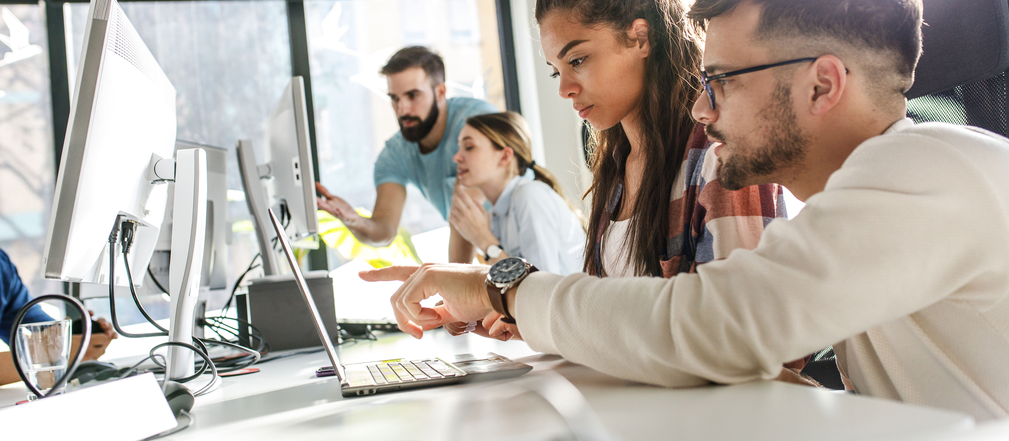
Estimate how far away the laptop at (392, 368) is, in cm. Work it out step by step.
Opposite edges: (270, 214), (532, 369)
True size ≈ 40.3 cm
Size in the image = √((532 − 270)² + (369 − 214)²) = 304 px
Focal length ≈ 580 px
Depth = focal length × true size / size in the image = 580 × 40.3 / 304 = 76.9 cm
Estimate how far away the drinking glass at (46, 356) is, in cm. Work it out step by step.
Opposite edges: (44, 321), (44, 393)
True size ≈ 11.4 cm
Size in the image = 393 − 321 = 72 px
Depth = focal length × true size / size in the image = 580 × 11.4 / 72 = 91.8 cm
